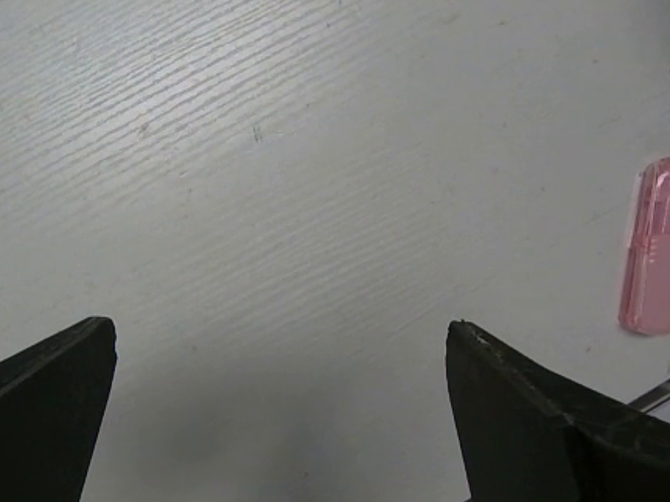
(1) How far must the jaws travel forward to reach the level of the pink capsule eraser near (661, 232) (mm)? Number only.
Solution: 114
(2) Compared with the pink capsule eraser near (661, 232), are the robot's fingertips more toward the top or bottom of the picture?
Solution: bottom
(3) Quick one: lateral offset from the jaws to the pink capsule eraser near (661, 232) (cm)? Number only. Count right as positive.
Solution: 17.7
